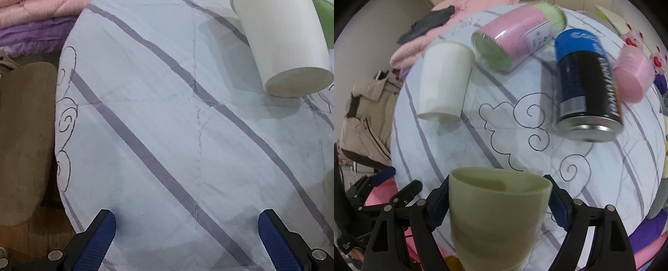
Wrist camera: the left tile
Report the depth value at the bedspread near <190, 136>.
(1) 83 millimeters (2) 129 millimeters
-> (2)
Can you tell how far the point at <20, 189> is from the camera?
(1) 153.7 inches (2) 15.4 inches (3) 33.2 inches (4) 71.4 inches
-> (2)
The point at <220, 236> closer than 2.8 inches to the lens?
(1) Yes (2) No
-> (2)
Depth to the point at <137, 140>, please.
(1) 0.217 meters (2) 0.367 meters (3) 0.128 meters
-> (3)
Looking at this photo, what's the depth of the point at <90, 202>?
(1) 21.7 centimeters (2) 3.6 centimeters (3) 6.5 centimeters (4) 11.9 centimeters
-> (4)
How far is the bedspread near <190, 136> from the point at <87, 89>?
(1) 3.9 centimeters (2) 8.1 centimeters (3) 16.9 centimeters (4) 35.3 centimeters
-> (2)
